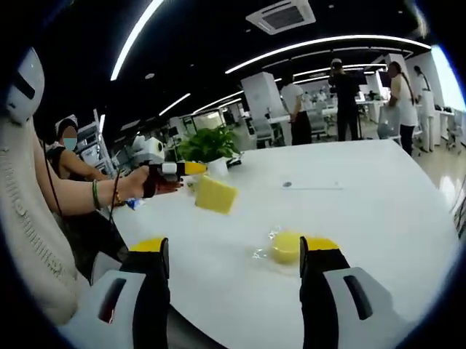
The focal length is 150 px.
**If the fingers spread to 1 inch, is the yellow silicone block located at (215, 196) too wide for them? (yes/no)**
Yes

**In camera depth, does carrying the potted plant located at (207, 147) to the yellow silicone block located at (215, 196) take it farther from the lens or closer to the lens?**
Closer

